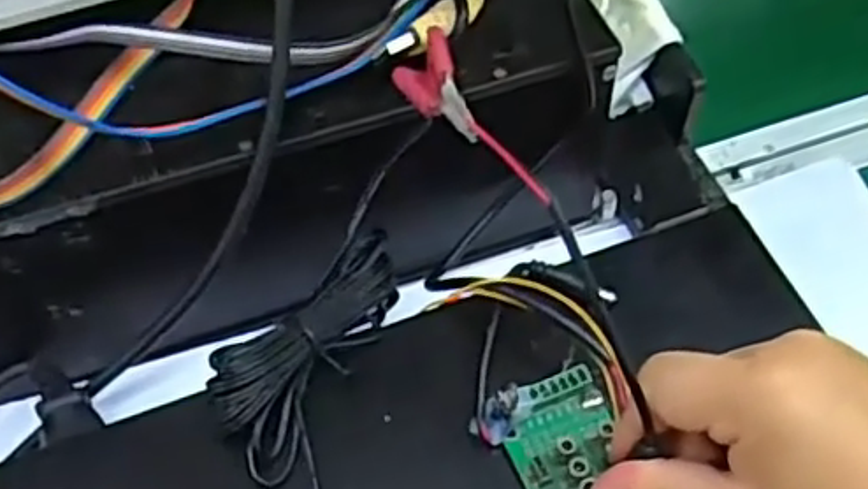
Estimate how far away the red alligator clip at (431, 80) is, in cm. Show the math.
Edges: (432, 28), (470, 143)
Physical size ~ 3.5 cm
Size in the image = sqrt((470 - 432)**2 + (143 - 28)**2) = 121 px
Focal length ~ 990 px
Depth = focal length * physical size / size in the image = 990 * 3.5 / 121 = 28.6 cm
